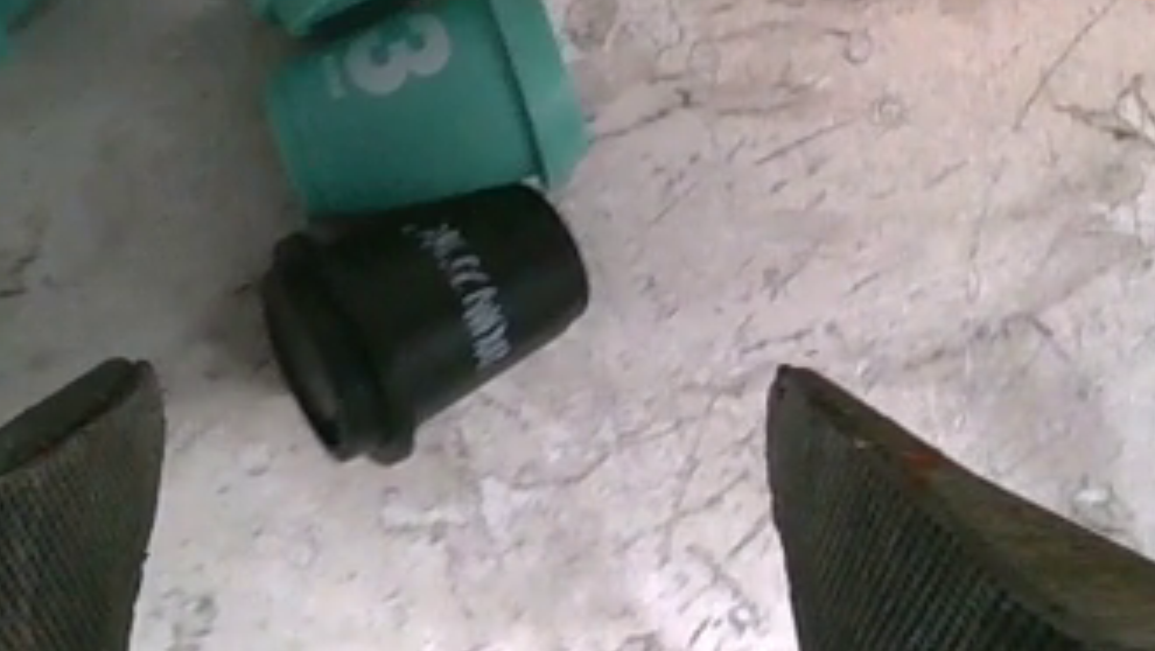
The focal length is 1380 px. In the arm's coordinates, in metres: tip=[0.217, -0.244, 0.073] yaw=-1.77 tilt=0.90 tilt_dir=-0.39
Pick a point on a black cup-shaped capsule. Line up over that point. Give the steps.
Black cup-shaped capsule: pixel (411, 309)
Where the gripper would land: (364, 361)
Error right in the image ≈ 0.007 m
Error up in the image ≈ 0.006 m
Image right, in the arm's axes = (cos(yaw), sin(yaw)) = (cos(-1.77), sin(-1.77)) = (-0.198, -0.980)
Image up, in the arm's axes = (-sin(yaw), cos(yaw)) = (0.980, -0.198)
Move = error right · image right + error up · image up = 0.007 · (-0.198, -0.980) + 0.006 · (0.980, -0.198) = (0.004, -0.008) m
Target = tip + move = (0.217, -0.244) + (0.004, -0.008) = (0.221, -0.252) m
Length of the move = √(0.004² + (-0.008)²) = 0.009 m
Lined up to begin with (within 0.02 m)? 0.009 < 0.02, so yes
